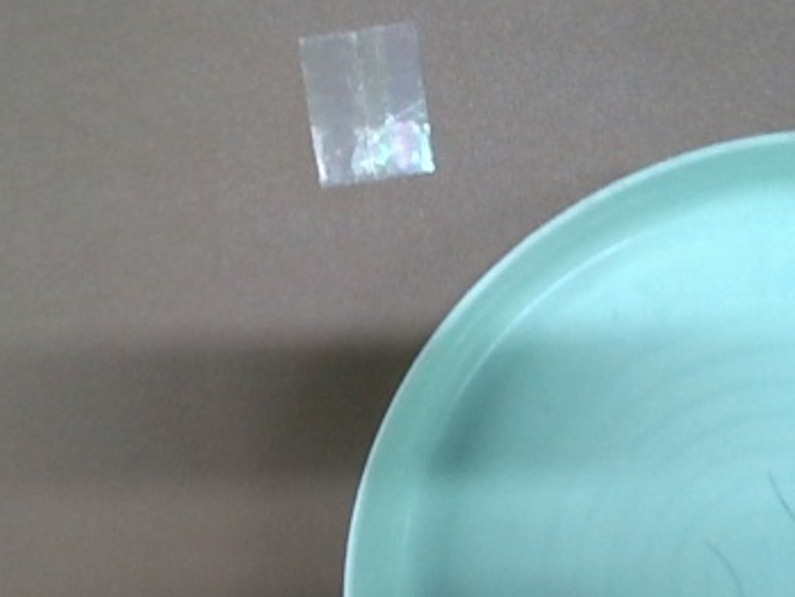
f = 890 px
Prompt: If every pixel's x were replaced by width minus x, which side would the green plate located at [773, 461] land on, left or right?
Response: left

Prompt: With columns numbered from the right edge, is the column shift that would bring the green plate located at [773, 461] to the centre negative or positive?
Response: positive

